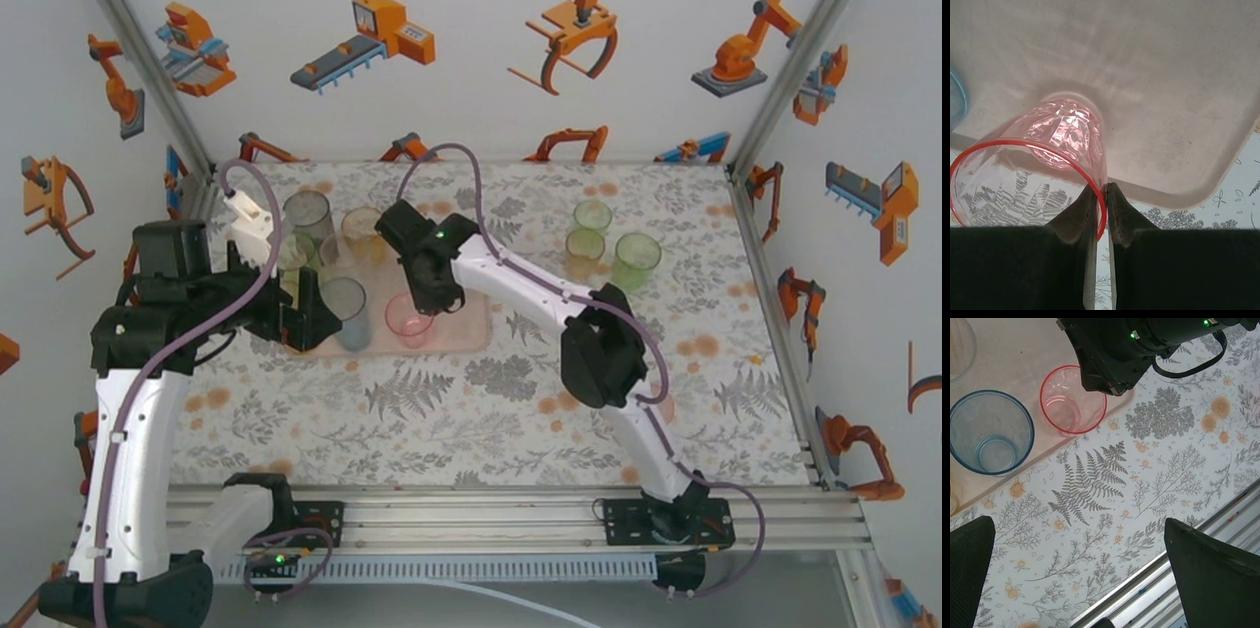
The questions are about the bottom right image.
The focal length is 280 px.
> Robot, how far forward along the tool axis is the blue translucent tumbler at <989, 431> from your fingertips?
Looks like 21.8 cm.
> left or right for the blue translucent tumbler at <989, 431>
My answer: left.
